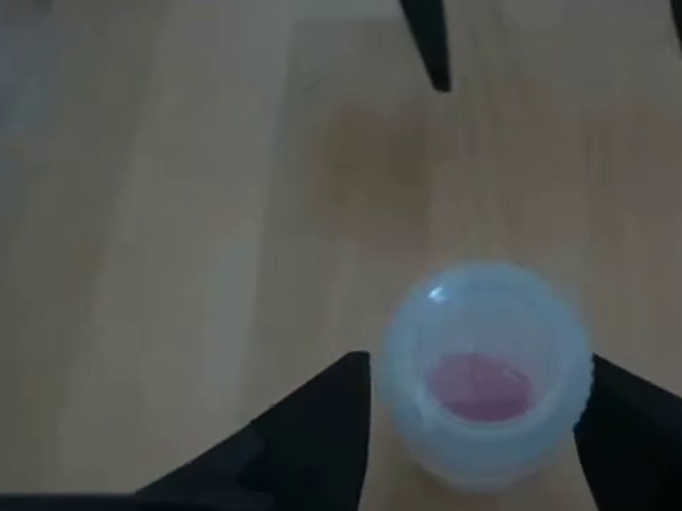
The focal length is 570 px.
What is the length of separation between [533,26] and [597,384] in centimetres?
13.8

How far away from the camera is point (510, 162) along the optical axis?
159 millimetres

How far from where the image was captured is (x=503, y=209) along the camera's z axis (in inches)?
5.99

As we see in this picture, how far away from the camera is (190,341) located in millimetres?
153

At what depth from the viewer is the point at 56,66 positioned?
0.693ft

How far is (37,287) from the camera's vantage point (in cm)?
17.0

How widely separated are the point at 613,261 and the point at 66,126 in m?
0.174

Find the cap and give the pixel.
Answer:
(486, 390)

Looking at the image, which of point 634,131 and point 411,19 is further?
point 634,131

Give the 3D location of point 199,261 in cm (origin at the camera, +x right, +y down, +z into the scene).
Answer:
(-3.9, 0.2, 16.4)

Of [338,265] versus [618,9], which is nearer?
[338,265]

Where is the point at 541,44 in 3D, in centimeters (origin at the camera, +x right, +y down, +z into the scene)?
(6.5, -6.8, 17.7)

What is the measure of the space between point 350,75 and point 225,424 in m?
0.113

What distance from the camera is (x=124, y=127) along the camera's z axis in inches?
7.56

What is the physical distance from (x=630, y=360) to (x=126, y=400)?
0.125m

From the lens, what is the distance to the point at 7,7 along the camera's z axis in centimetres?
23.1

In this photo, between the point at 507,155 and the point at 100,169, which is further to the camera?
the point at 100,169

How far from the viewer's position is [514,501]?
0.388ft
